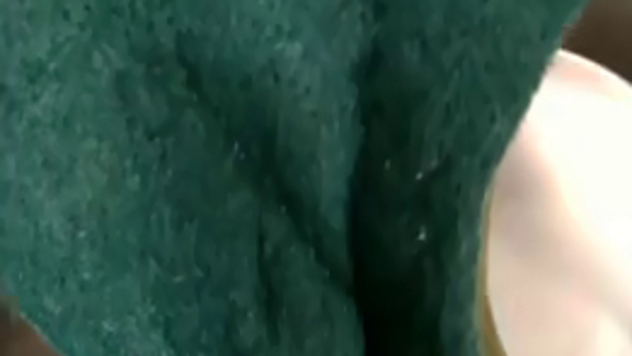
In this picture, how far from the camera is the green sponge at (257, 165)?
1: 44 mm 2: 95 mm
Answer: 2: 95 mm
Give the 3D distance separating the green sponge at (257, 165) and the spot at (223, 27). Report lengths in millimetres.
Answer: 17 mm
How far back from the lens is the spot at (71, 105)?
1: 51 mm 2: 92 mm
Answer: 2: 92 mm
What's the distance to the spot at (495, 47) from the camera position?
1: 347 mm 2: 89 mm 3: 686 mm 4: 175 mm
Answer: 2: 89 mm
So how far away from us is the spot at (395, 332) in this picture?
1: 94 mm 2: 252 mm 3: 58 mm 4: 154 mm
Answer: 1: 94 mm
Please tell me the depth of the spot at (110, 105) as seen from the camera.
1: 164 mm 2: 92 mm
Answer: 2: 92 mm
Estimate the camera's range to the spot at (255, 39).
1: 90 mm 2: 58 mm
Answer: 1: 90 mm
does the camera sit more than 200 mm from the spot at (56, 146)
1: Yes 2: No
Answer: 2: No
